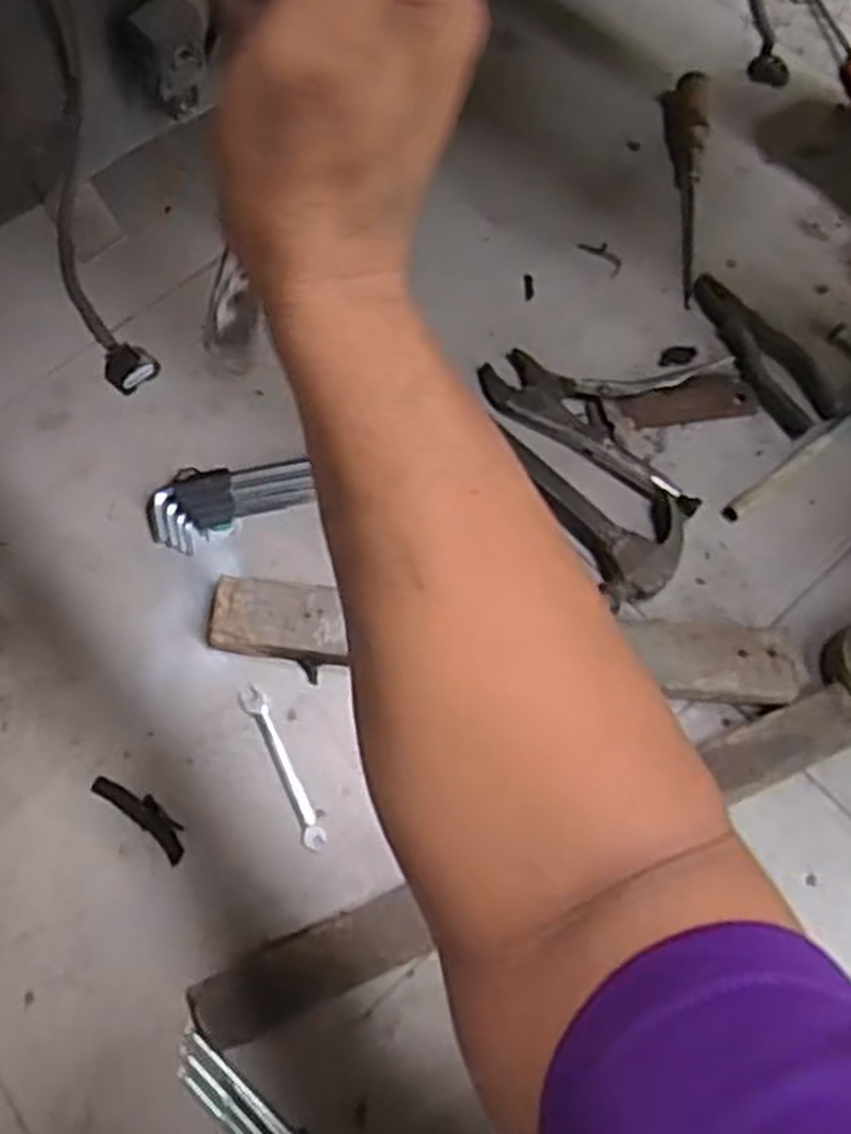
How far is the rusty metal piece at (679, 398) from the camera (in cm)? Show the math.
Opposite edges: (619, 411), (749, 391)
Physical span across the line of sight ≈ 12.1 cm
Span in the image = √((749 - 619)² + (411 - 391)²) = 132 px
Focal length ≈ 960 px
Depth = focal length × physical span / span in the image = 960 × 12.1 / 132 = 88.0 cm
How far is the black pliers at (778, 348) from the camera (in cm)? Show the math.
Opposite edges: (701, 273), (810, 428)
Physical span across the line of sight ≈ 17.8 cm
Span in the image = √((810 - 701)² + (428 - 273)²) = 189 px
Depth = focal length × physical span / span in the image = 960 × 17.8 / 189 = 90.4 cm
